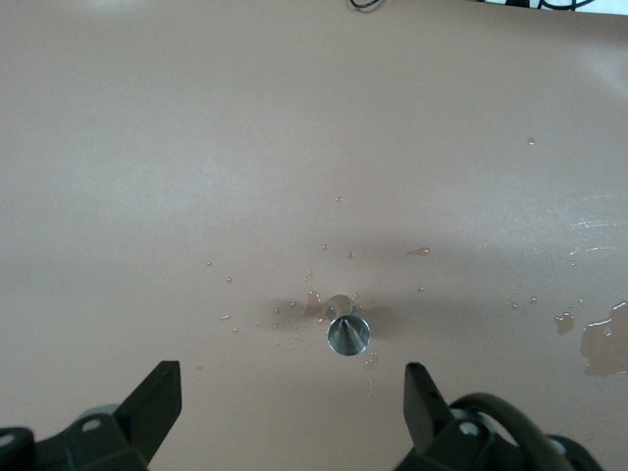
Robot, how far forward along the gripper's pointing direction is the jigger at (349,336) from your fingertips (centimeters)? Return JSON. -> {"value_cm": 26.1}
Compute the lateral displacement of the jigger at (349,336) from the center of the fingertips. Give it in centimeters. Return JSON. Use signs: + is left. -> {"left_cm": -4.7}
